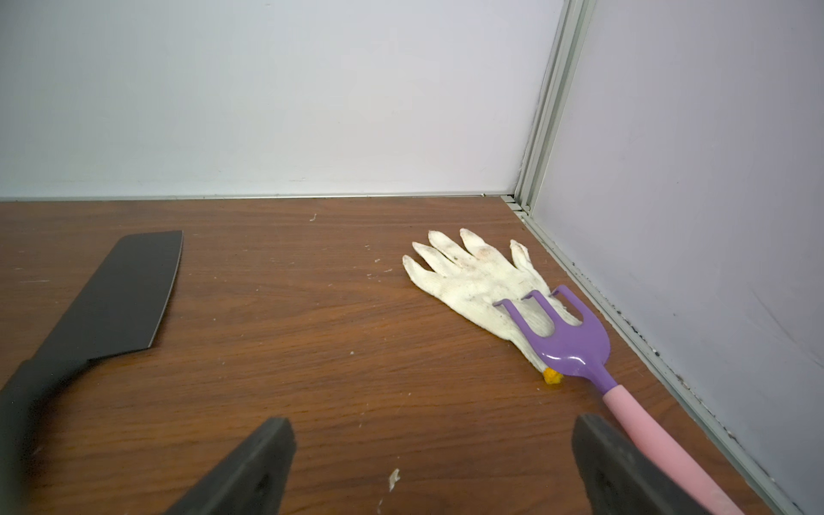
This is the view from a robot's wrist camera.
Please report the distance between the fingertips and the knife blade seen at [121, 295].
about 325 mm
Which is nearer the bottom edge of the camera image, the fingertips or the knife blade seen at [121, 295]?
the fingertips
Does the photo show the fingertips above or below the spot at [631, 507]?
above
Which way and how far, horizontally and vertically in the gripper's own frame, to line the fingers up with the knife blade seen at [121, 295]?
left: 278 mm, down: 59 mm
